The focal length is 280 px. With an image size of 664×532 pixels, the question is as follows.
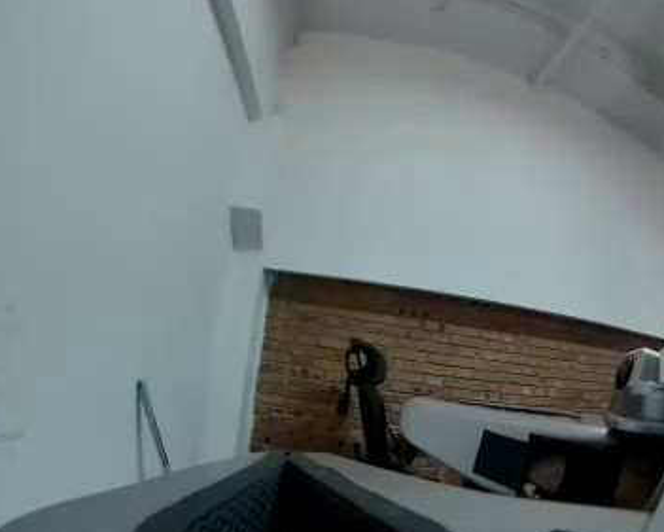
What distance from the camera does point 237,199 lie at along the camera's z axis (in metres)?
1.224

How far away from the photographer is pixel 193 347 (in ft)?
3.187

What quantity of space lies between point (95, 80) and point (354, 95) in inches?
58.24

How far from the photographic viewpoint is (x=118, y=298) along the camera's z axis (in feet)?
1.732

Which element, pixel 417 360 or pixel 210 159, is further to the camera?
pixel 417 360

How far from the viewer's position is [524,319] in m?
1.575

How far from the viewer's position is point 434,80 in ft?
5.546

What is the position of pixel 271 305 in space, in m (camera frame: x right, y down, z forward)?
(-0.323, 0.211, 1.496)

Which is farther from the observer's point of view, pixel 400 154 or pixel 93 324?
pixel 400 154

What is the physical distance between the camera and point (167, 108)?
64.7 centimetres

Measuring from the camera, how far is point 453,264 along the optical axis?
4.678ft

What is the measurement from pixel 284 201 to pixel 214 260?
1.606 ft

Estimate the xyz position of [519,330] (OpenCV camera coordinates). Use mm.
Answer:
(1115, 341, 1558)

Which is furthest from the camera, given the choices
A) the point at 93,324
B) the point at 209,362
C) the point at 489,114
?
the point at 489,114

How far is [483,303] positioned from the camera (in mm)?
1574

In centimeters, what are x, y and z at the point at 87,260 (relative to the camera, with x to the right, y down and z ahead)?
(-46.3, -2.8, 43.2)

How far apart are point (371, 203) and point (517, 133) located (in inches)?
44.59

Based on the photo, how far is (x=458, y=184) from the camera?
1.527 meters

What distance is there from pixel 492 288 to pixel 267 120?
1.401 m

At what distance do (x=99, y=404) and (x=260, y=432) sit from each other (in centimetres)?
108.2

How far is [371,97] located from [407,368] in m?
1.532

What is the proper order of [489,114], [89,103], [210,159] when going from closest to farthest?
[89,103]
[210,159]
[489,114]
